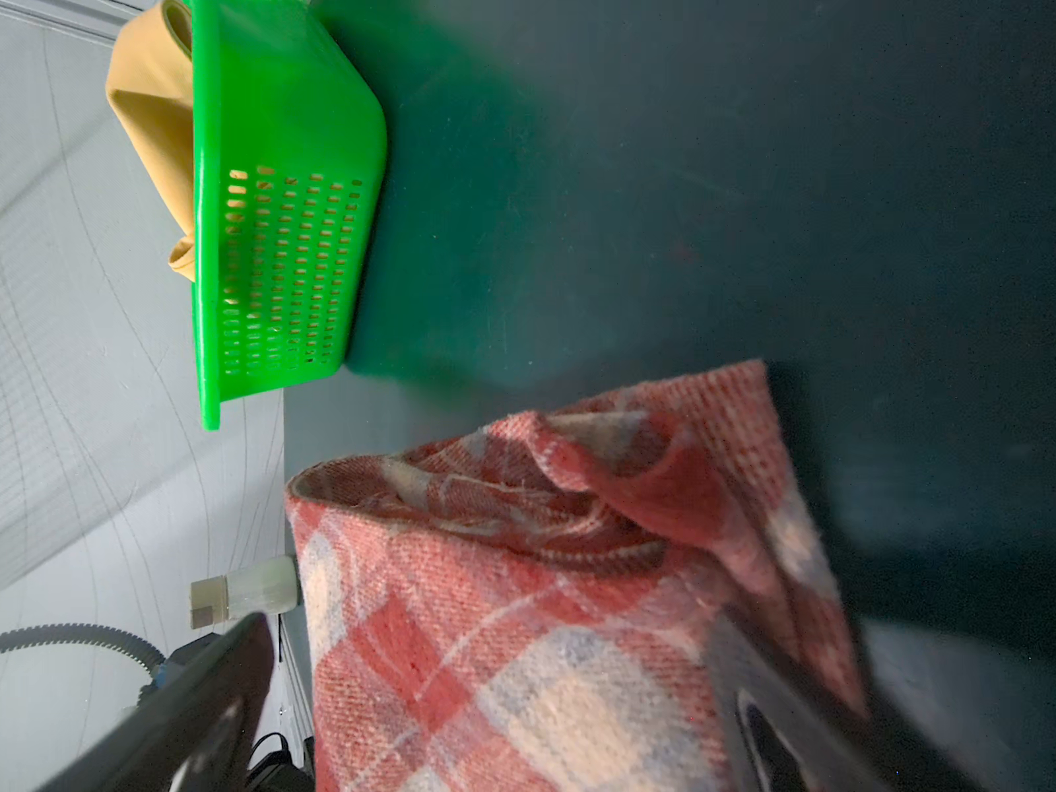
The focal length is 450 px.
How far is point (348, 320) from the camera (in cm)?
32.8
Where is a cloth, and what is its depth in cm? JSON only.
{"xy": [531, 631], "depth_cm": 12.3}
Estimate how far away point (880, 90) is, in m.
0.083
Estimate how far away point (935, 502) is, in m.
0.077
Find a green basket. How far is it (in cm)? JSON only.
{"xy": [289, 117], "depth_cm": 22.1}
